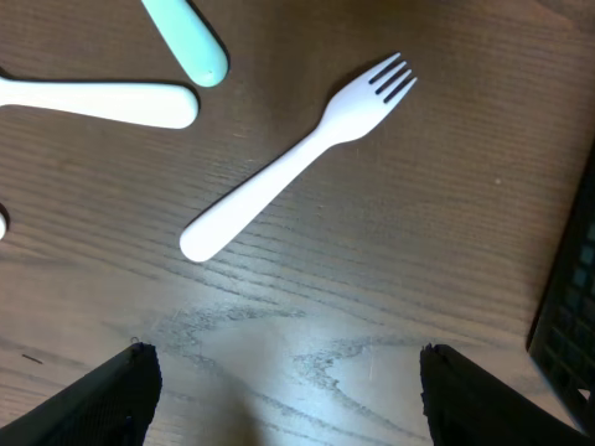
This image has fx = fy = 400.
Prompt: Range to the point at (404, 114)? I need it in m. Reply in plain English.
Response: Measured from the camera, the point at (404, 114) is 0.218 meters away.

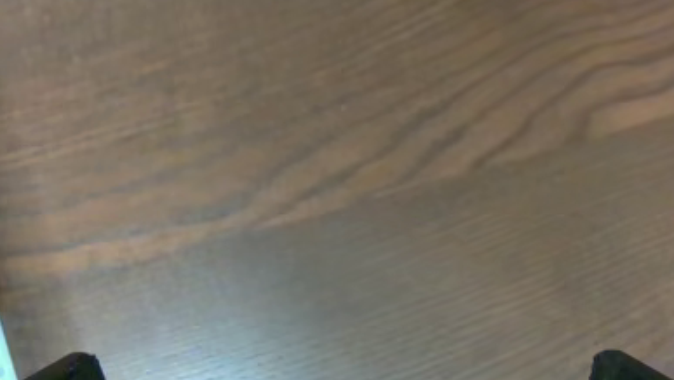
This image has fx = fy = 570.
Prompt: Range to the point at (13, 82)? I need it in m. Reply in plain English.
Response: Measured from the camera, the point at (13, 82) is 0.354 meters away.

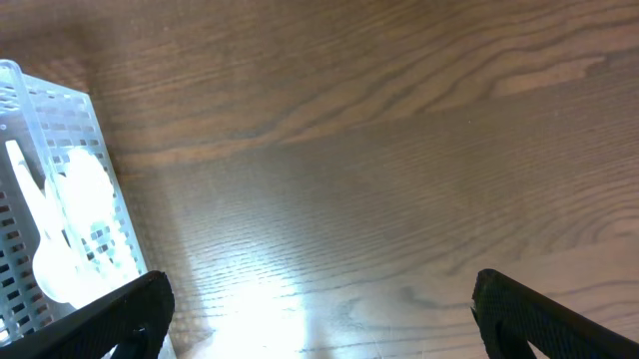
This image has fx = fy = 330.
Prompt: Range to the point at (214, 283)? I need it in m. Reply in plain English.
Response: Measured from the camera, the point at (214, 283) is 0.349 meters away.

